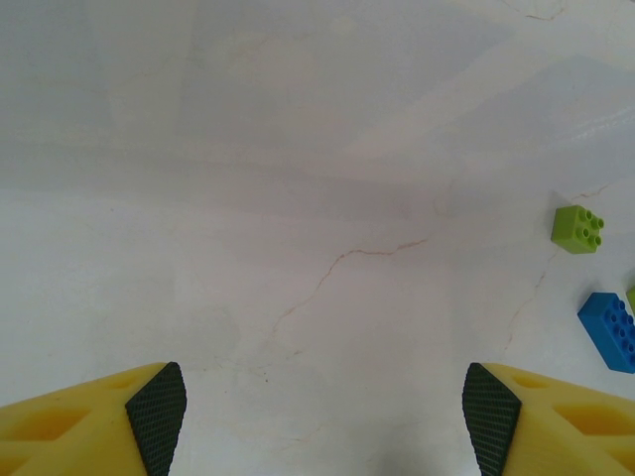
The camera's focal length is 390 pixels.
1. Please give distance of the blue block at (607, 331) from the small lime brick at (578, 228). Use cm.
9.0 cm
2. Would a ruler show the small lime brick as wider than 8 cm? Answer yes or no.
No
